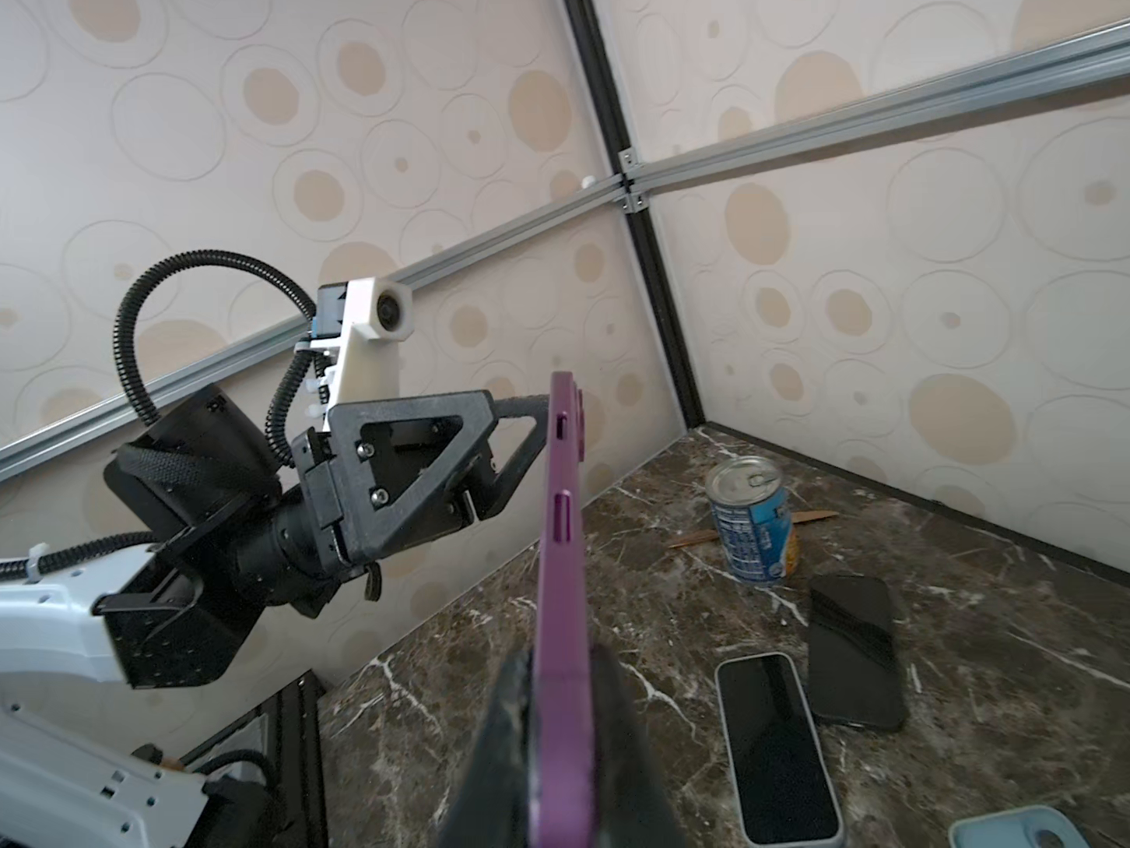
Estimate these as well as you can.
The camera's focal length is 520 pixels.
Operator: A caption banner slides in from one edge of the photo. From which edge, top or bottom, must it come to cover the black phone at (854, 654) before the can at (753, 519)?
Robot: bottom
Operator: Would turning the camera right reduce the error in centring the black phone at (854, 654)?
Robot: yes
